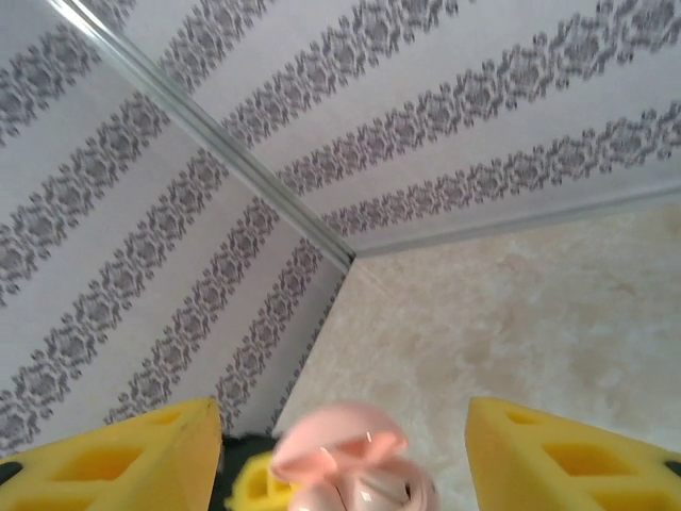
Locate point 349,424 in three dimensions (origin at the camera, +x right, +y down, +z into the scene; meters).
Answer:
(0.003, 0.052, 0.131)

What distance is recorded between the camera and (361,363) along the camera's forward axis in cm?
67.5

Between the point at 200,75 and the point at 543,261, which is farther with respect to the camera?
the point at 200,75

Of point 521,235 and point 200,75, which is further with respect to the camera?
point 200,75

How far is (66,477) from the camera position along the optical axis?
0.212ft

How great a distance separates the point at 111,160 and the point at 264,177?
0.271 m

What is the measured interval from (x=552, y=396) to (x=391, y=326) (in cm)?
28.7

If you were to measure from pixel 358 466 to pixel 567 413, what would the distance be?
37.0 centimetres

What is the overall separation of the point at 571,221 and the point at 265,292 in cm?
54.3

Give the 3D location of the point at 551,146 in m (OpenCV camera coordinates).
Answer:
(0.267, -0.144, 0.526)

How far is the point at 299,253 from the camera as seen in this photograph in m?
0.889

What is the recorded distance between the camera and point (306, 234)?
2.960 feet

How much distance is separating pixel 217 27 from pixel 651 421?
0.691 meters

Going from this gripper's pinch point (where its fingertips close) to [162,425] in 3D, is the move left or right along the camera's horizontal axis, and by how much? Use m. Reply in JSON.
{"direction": "left", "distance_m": 0.034}

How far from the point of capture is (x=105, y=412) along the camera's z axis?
2.053 feet

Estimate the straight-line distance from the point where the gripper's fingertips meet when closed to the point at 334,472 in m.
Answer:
0.053

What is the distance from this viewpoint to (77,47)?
0.655 meters

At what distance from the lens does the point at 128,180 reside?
2.244ft

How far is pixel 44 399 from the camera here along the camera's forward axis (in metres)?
0.579

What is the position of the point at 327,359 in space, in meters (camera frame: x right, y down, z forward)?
(-0.024, 0.177, 0.746)

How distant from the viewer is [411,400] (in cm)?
56.0

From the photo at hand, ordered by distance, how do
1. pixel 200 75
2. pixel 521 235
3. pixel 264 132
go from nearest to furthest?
pixel 521 235 < pixel 200 75 < pixel 264 132

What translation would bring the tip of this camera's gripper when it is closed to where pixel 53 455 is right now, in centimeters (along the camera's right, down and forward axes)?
(-4.7, -0.4, -2.6)

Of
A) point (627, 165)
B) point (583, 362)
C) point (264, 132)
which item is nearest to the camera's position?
point (583, 362)

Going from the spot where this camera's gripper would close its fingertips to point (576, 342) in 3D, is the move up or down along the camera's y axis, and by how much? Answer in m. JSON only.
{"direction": "down", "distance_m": 0.055}

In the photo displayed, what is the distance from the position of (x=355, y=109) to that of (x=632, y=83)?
1.105 ft

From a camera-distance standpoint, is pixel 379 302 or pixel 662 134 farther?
pixel 379 302
